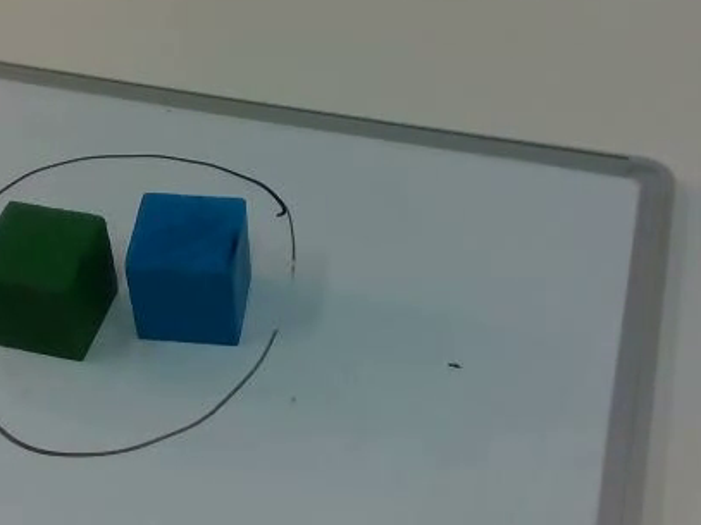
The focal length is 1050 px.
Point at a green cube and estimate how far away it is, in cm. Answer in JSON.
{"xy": [43, 277], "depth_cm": 45.8}
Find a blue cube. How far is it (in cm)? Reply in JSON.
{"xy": [190, 267], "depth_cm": 45.3}
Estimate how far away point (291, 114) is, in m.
0.607
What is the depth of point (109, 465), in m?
0.452
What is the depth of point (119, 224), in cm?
55.3
